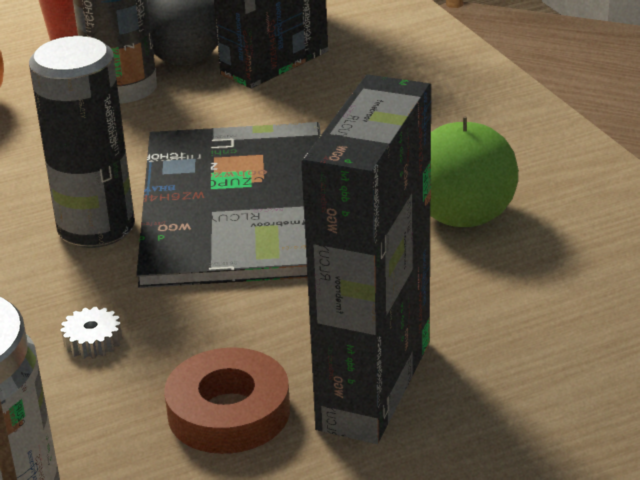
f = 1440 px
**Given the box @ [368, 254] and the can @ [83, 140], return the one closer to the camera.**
box

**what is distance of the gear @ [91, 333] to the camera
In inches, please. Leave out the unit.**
34

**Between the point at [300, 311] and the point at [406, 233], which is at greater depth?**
point at [300, 311]

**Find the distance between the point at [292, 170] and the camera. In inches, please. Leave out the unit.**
40

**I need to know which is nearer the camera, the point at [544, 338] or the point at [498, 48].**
point at [544, 338]

